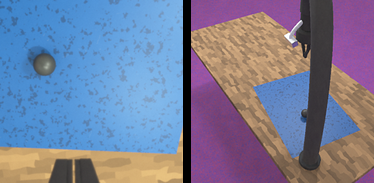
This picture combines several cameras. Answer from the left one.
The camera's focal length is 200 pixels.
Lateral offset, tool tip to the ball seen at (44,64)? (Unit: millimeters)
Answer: Left by 49 millimeters.
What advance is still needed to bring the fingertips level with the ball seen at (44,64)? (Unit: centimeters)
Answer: Approximately 27.5 centimeters.
